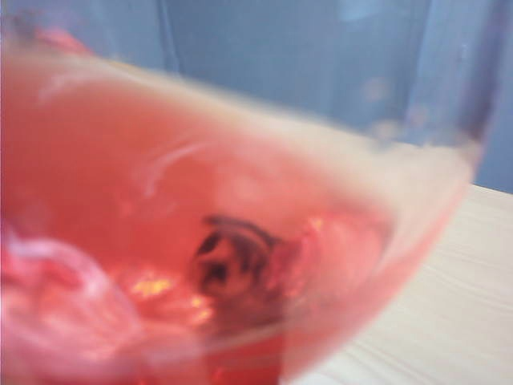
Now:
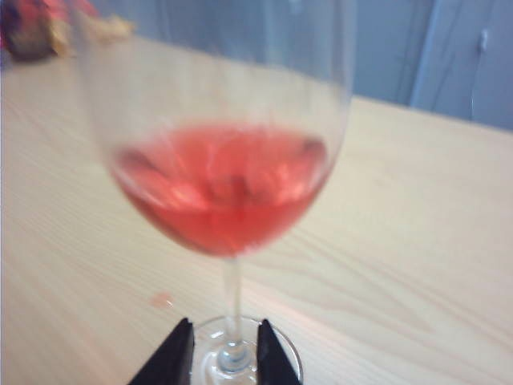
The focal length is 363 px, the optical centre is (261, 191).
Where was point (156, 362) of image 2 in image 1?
on the gripper
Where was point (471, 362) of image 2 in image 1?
out of view
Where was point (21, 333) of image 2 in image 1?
out of view
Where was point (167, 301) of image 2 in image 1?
out of view
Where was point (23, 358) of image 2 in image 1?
out of view
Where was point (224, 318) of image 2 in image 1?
out of view
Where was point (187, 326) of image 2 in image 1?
on the gripper
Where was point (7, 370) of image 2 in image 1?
out of view
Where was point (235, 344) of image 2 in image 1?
out of view
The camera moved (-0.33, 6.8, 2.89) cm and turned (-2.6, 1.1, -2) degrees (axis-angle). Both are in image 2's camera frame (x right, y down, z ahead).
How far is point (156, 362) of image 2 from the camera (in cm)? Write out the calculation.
Same point in image 1: it moves with the camera, so can't triangulate
Depth by eye: about 7.9 cm
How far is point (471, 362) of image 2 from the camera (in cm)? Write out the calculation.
Same point in image 1: out of view, so can't triangulate
Depth by eye: about 20.4 cm
